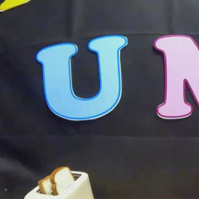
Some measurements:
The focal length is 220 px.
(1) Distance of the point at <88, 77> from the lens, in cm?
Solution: The point at <88, 77> sits 75.4cm from the camera.
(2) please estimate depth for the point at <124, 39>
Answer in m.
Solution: The depth of the point at <124, 39> is 0.706m.
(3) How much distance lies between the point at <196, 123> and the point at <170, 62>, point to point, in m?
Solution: Between the point at <196, 123> and the point at <170, 62>, the distance is 0.240m.
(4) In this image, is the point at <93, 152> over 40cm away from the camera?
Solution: Yes
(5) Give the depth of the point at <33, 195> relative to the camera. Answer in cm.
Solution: Measured from the camera, the point at <33, 195> is 55.4cm away.
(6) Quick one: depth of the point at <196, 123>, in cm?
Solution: From the viewpoint of this photo, the point at <196, 123> is 66.5cm away.
